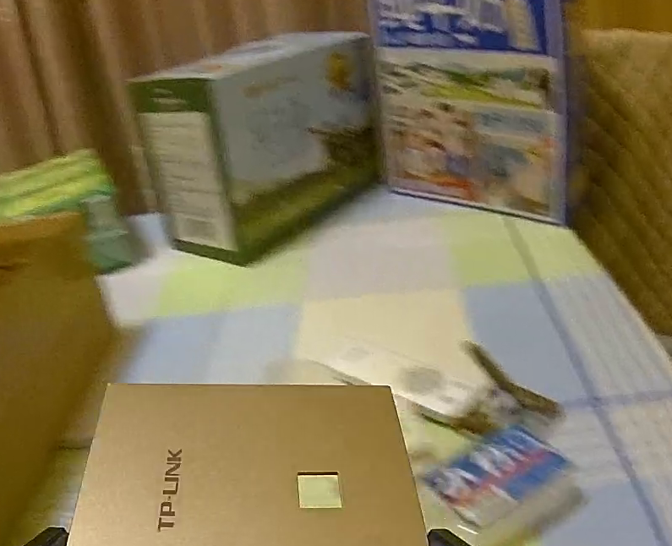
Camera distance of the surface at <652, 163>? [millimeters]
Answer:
The surface at <652, 163> is at a depth of 745 millimeters.
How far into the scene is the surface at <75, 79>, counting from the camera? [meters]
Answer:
Seen from the camera, the surface at <75, 79> lies at a depth of 1.445 meters.
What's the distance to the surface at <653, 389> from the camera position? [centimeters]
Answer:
From the lens, the surface at <653, 389> is about 42.0 centimeters away.
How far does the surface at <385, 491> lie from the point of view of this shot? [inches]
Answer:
From the lens, the surface at <385, 491> is about 5.5 inches away.
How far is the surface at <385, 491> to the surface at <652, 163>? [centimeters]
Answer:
The vector from the surface at <385, 491> to the surface at <652, 163> has a length of 75.5 centimeters.
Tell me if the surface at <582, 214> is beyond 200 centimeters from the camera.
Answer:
No.
